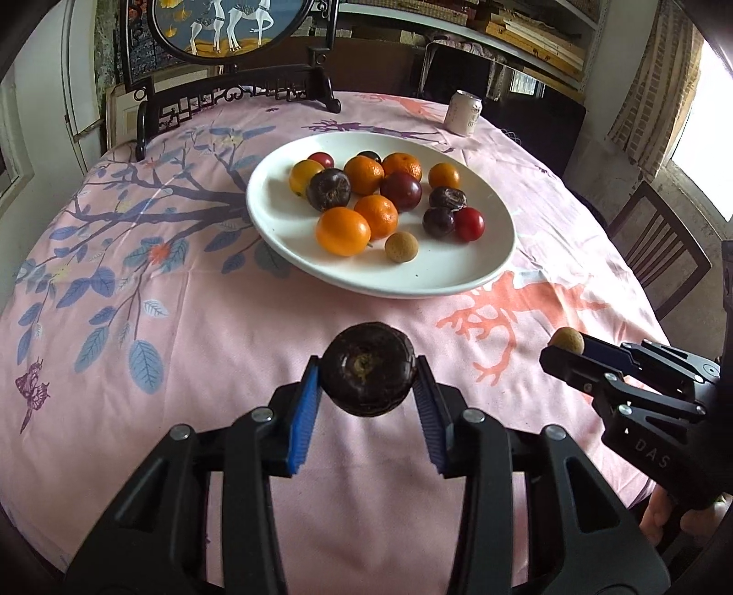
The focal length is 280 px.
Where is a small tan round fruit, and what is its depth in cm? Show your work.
Location: (401, 246)
Endpoints: (386, 253), (417, 241)
Apparent size = √((417 − 386)² + (253 − 241)²) = 33 px
True size ≈ 2.6 cm
Distance = focal length × true size ÷ apparent size = 280 × 2.6 ÷ 33 = 22.1 cm
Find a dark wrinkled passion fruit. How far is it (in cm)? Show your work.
Location: (367, 366)
Endpoints: (346, 412), (389, 326)
Apparent size = √((389 − 346)² + (412 − 326)²) = 96 px
True size ≈ 4.0 cm
Distance = focal length × true size ÷ apparent size = 280 × 4.0 ÷ 96 = 11.7 cm
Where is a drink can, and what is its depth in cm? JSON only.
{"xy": [464, 110], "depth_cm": 44.3}
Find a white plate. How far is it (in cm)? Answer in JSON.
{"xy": [446, 267], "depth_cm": 23.0}
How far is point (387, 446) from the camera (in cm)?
14.4
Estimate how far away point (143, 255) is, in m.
0.198
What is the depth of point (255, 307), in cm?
18.7
